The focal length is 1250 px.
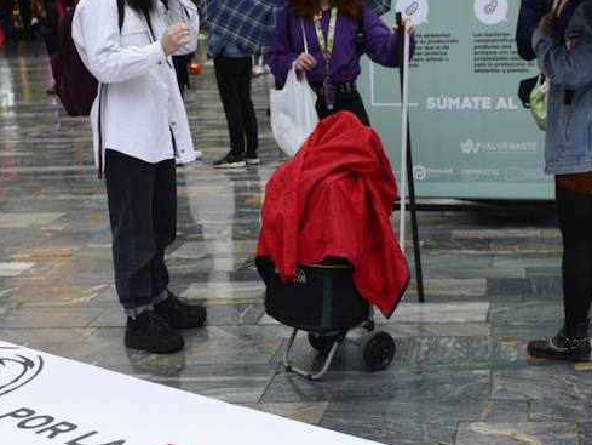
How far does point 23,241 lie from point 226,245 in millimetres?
1362

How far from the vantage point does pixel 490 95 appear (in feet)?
26.2

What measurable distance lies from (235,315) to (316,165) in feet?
4.82

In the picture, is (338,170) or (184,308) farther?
(184,308)

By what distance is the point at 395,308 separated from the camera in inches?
217

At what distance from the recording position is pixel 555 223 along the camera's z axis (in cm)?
810

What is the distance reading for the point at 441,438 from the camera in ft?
14.5

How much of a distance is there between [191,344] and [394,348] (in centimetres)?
101

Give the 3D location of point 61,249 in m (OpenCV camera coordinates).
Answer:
(-1.45, 0.17, 7.94)

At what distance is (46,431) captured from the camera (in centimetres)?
468

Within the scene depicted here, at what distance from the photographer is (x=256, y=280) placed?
272 inches

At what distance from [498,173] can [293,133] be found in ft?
5.07

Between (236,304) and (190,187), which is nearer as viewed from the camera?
(236,304)

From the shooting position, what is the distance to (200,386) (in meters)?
5.15

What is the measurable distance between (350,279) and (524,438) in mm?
1018

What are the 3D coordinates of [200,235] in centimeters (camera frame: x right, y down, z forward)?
(-61, 9, 817)

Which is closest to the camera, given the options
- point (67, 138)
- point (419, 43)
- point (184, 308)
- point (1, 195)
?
point (184, 308)

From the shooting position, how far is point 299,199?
4.91 meters

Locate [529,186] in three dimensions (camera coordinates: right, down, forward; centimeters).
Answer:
(150, -23, 797)

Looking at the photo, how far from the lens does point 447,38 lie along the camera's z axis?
796 centimetres

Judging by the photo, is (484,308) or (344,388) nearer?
(344,388)

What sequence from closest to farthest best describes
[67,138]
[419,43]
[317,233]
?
[317,233]
[419,43]
[67,138]

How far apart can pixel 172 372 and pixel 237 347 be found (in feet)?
1.42
